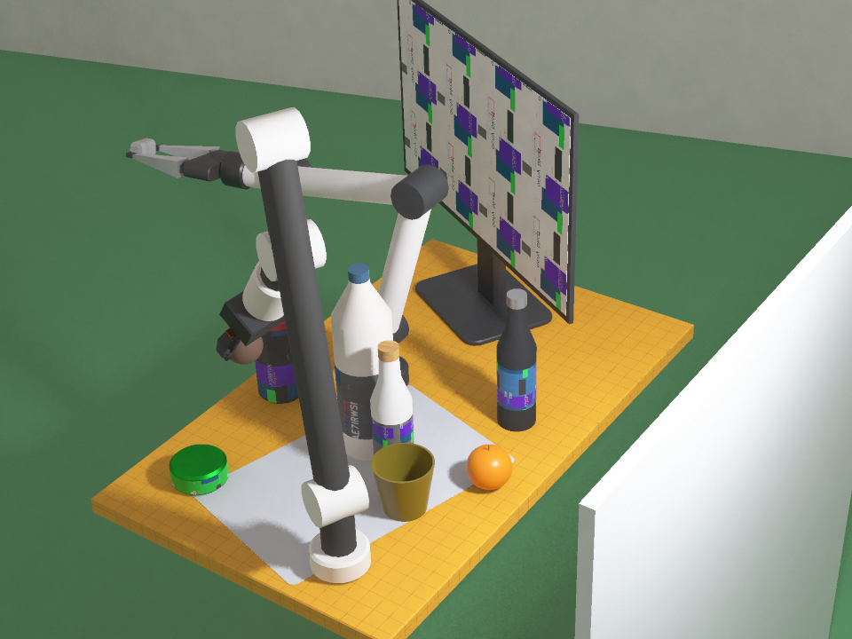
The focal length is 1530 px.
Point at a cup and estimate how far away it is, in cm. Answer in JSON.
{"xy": [404, 479], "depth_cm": 221.9}
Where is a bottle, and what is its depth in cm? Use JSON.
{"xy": [516, 367], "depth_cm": 227.9}
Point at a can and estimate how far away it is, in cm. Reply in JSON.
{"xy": [199, 469], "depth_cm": 223.6}
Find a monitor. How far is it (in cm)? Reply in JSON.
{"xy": [490, 173], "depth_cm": 246.2}
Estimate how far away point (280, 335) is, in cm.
234.7
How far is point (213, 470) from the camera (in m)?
2.23
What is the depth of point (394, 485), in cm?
212.9
